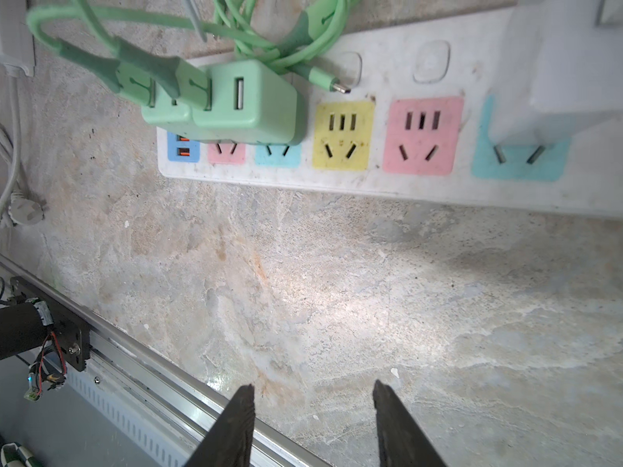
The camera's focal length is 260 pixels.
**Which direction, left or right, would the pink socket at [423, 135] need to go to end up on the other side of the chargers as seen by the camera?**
left

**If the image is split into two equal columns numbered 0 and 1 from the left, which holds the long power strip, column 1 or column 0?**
column 1

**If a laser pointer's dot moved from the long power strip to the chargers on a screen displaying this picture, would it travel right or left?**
left

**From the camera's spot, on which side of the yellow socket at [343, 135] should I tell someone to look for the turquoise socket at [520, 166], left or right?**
right

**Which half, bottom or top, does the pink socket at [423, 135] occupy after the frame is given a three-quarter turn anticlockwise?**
bottom

